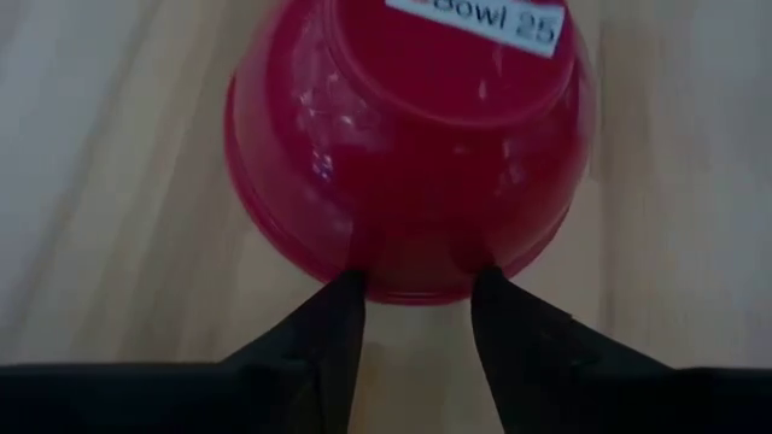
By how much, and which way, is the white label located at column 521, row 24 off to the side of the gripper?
right 1.8 cm

